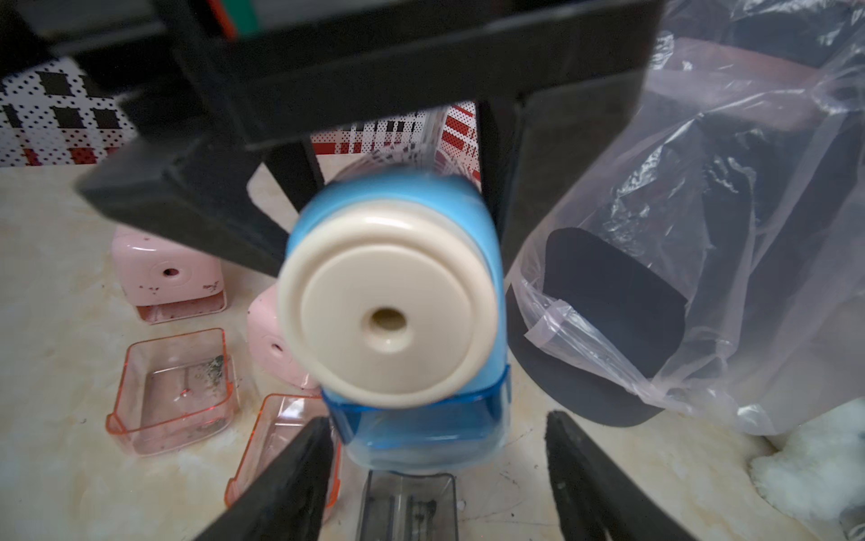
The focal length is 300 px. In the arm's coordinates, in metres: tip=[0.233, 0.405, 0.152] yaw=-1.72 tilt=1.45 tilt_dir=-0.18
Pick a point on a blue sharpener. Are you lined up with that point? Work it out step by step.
Blue sharpener: pixel (393, 304)
Where the gripper would land if lowered straight down: (437, 439)
Error right in the image ≈ -0.024 m
Error up in the image ≈ -0.004 m
Image right, in the arm's axes = (cos(yaw), sin(yaw)) = (cos(-1.72), sin(-1.72)) = (-0.149, -0.989)
Image up, in the arm's axes = (-sin(yaw), cos(yaw)) = (0.989, -0.149)
Move = error right × image right + error up × image up = -0.024 × (-0.149, -0.989) + (-0.004) × (0.989, -0.149) = (0.000, 0.024) m
New position = tip + move = (0.233, 0.405) + (0.000, 0.024) = (0.233, 0.429) m
Length of the move = √(0.000² + 0.024²) = 0.024 m
Lined up (within 0.02 m)? 0.024 ≥ 0.02, so no
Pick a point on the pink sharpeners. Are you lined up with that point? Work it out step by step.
Pink sharpeners: pixel (168, 272)
Where the gripper would land if lowered straight down: (437, 439)
Error right in the image ≈ -0.175 m
Error up in the image ≈ 0.119 m
Image right, in the arm's axes = (cos(yaw), sin(yaw)) = (cos(-1.72), sin(-1.72)) = (-0.149, -0.989)
Image up, in the arm's axes = (-sin(yaw), cos(yaw)) = (0.989, -0.149)
Move = error right × image right + error up × image up = -0.175 × (-0.149, -0.989) + 0.119 × (0.989, -0.149) = (0.144, 0.155) m
New position = tip + move = (0.233, 0.405) + (0.144, 0.155) = (0.377, 0.560) m
Length of the move = √(0.144² + 0.155²) = 0.212 m
Lined up (within 0.02 m)? 0.212 ≥ 0.02, so no
